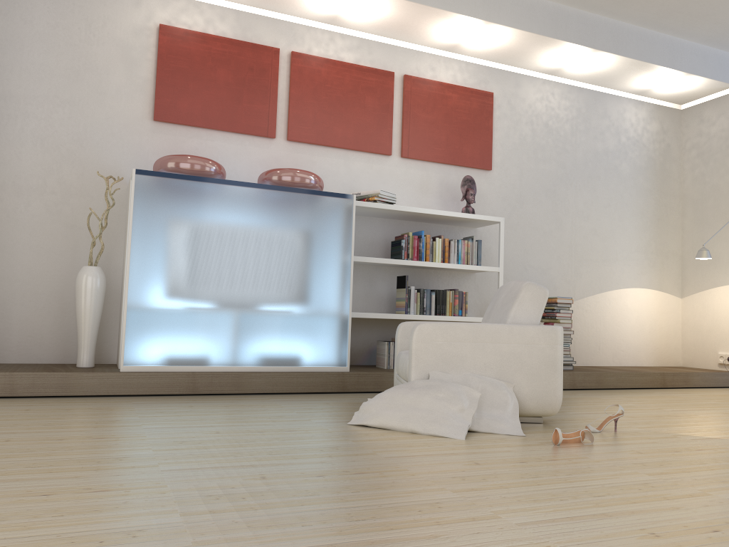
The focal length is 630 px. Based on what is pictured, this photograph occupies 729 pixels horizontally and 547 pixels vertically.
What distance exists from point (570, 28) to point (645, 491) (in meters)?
4.90

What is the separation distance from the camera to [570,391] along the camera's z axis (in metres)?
5.63

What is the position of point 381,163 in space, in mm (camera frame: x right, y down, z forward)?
(156, -1023, 5874)

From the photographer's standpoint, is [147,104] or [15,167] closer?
[15,167]

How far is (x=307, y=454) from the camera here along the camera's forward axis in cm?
266

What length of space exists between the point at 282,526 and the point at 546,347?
90.9 inches

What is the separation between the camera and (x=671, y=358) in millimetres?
7204

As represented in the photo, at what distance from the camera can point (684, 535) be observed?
1.79 m

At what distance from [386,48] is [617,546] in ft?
17.0

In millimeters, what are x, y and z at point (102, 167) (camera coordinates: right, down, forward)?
(-2044, -824, 4920)

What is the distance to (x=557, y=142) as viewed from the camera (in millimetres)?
6715

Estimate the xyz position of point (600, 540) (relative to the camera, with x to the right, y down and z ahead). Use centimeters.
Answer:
(64, 73, 171)

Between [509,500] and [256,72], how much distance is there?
438 centimetres

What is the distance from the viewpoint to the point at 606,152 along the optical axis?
698cm

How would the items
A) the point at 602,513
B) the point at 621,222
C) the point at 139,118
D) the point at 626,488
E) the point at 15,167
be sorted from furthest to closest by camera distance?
the point at 621,222 → the point at 139,118 → the point at 15,167 → the point at 626,488 → the point at 602,513

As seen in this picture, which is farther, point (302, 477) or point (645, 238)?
point (645, 238)

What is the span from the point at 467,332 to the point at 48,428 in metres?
2.22

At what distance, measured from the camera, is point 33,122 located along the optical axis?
474 centimetres

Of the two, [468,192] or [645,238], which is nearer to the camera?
[468,192]

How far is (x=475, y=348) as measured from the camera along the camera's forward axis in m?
3.61

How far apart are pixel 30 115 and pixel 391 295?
3.27 m

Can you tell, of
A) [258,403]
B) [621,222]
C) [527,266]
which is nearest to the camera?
[258,403]

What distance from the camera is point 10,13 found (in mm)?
4721
